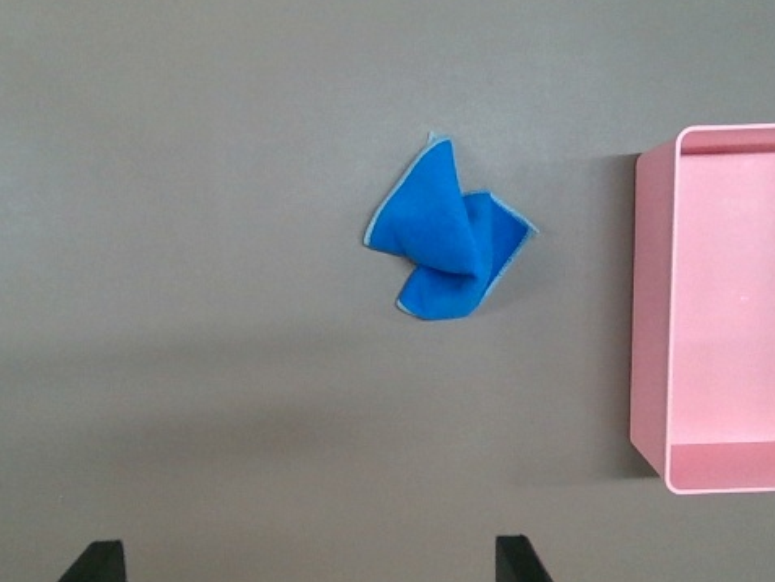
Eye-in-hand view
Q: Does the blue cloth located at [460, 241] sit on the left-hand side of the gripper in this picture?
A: no
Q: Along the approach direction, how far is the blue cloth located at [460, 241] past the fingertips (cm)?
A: about 40.4 cm
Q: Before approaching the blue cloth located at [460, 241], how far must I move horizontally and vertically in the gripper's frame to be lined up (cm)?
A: right 10.8 cm, then up 8.1 cm
